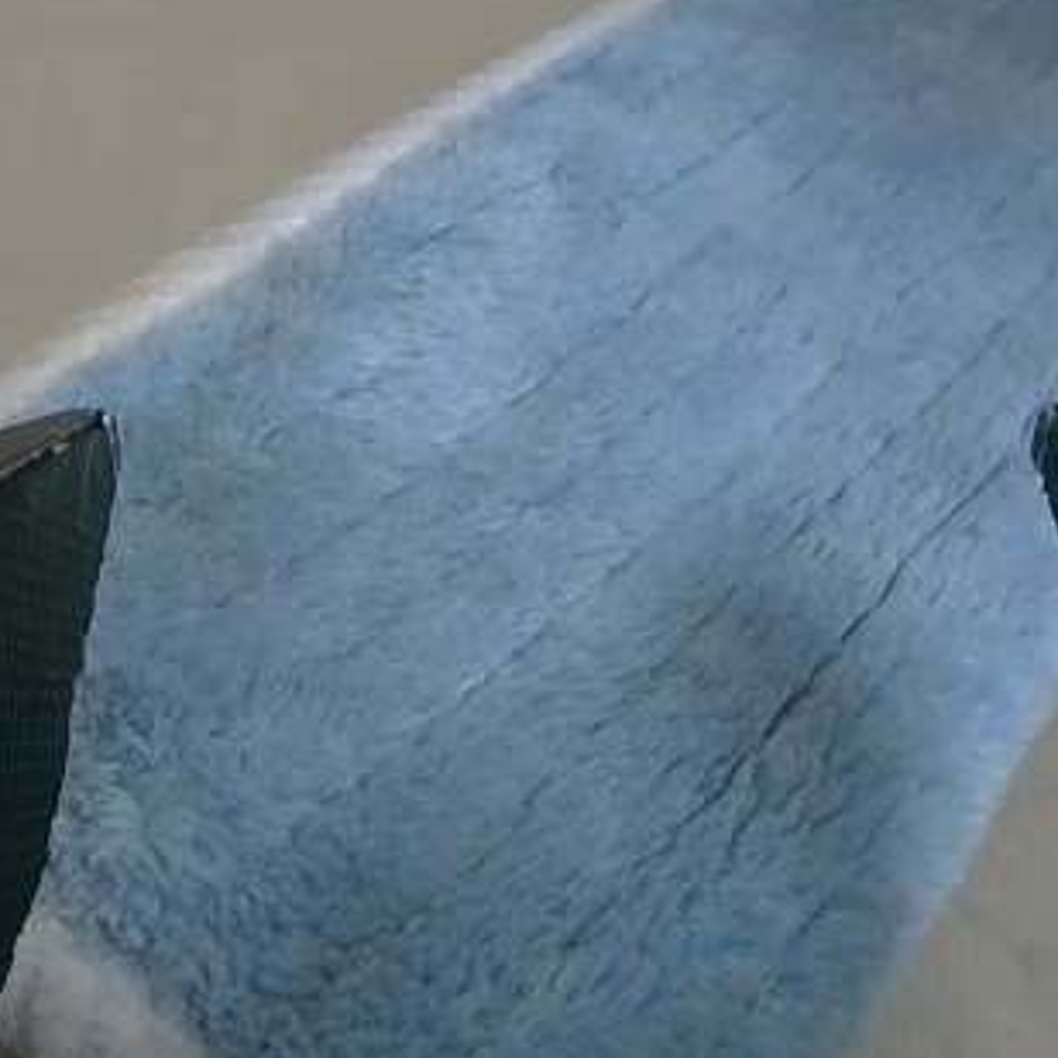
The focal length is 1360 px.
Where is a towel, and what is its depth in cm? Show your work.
Location: (664, 475)
Edge pixels: (158, 288), (1010, 771)
Size in pixels = √((1010 − 158)² + (771 − 288)²) = 979 px
Physical size ≈ 10.1 cm
Depth = focal length × physical size ÷ size in pixels = 1360 × 10.1 ÷ 979 = 14.0 cm
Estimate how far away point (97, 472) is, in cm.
9.7
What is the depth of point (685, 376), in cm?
15.3
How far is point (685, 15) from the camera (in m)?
0.204
